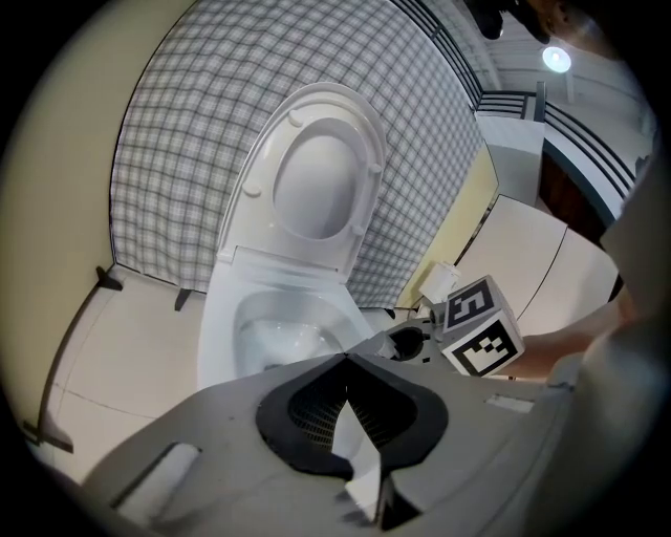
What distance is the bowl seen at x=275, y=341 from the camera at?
The depth is 0.415 metres.

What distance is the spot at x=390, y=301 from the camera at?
The depth is 1.340 metres.

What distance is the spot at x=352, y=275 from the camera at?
The depth is 0.968 metres.

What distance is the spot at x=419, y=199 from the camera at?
The depth is 0.871 metres.

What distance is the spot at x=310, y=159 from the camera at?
The depth is 0.379 metres.

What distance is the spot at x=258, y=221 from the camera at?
The depth is 0.341 metres.

